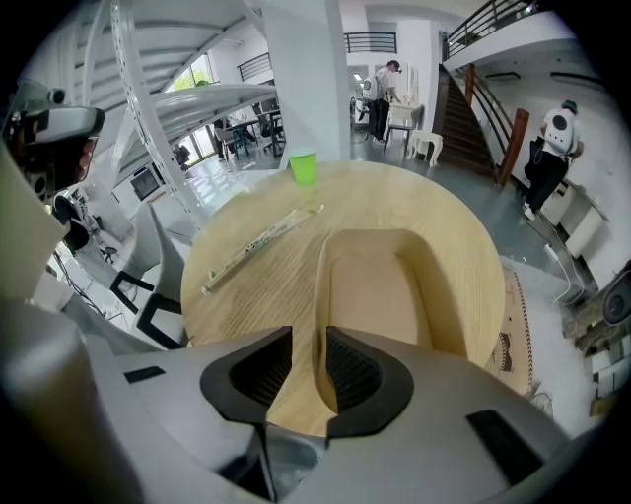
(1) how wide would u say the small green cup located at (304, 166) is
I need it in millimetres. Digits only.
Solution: 59
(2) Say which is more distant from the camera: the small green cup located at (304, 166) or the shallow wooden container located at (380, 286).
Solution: small green cup
